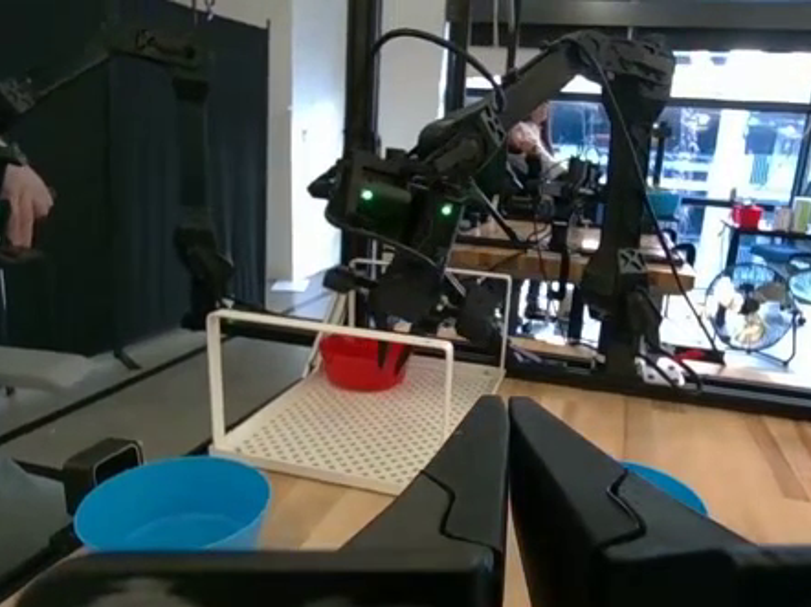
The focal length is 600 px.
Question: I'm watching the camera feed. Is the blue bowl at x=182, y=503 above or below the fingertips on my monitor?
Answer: below

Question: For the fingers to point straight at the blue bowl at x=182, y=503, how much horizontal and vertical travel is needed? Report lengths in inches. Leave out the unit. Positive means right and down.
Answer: [-8.6, +8.7]

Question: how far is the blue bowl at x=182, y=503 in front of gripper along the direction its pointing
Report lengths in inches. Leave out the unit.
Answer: 10.6

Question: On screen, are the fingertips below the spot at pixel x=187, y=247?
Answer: yes

